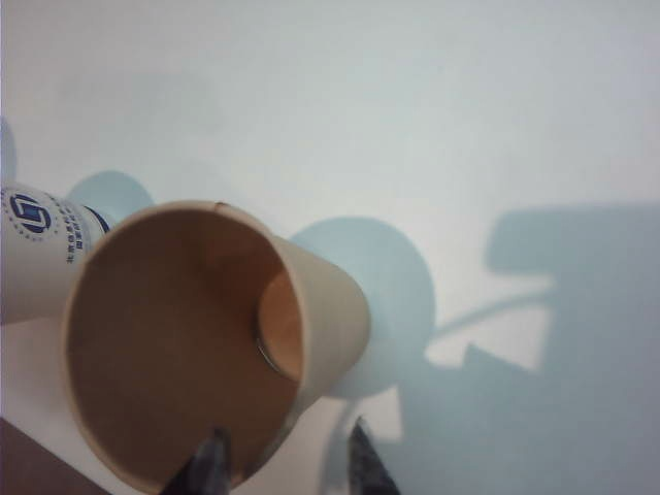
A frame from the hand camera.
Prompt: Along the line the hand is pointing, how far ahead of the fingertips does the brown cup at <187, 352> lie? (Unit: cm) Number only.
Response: 6.0

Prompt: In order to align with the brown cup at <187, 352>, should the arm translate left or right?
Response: left

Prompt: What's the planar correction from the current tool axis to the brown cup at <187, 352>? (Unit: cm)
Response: 4.5 to the left, 3.8 down

